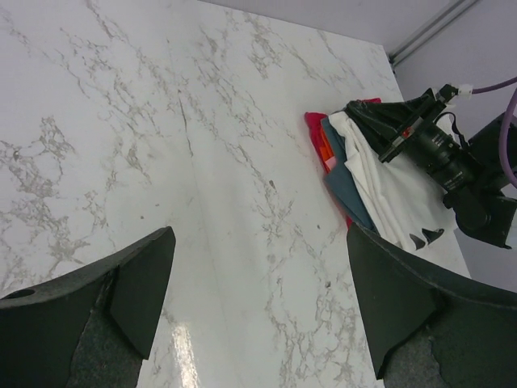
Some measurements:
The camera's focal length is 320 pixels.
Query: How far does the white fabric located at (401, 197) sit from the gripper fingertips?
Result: Approximately 35.6 centimeters.
